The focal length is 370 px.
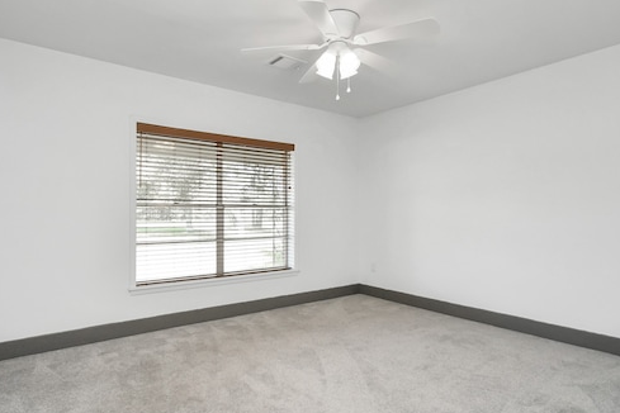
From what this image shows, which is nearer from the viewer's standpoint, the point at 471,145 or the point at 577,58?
the point at 577,58

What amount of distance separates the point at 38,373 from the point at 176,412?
1.29 meters

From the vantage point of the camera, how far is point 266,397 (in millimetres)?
2404

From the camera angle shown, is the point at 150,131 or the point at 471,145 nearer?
the point at 150,131

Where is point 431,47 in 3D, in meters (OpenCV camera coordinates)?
(1.03, -1.36, 3.30)

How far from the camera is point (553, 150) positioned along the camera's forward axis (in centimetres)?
376

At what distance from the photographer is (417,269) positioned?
4877mm

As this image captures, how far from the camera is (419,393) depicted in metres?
2.53

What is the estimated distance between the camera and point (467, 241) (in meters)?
4.42

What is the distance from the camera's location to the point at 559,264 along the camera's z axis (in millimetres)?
3691

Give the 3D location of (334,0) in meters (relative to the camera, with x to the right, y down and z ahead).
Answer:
(0.15, -1.35, 2.51)

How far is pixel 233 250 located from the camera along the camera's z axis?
14.4ft

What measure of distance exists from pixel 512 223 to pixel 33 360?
15.1 ft

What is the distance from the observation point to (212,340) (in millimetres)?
3441

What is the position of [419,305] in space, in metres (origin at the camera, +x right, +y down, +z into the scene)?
(1.37, 1.27, 4.80)

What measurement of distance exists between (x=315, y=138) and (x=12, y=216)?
3.48 metres

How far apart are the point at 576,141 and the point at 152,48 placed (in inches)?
154

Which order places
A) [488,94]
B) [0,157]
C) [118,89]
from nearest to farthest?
[0,157], [118,89], [488,94]

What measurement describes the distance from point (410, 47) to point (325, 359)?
8.93ft

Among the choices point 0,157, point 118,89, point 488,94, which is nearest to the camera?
point 0,157

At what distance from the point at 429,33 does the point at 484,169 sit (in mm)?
2339

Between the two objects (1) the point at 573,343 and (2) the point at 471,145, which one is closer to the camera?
(1) the point at 573,343

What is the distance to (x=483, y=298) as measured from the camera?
13.9ft
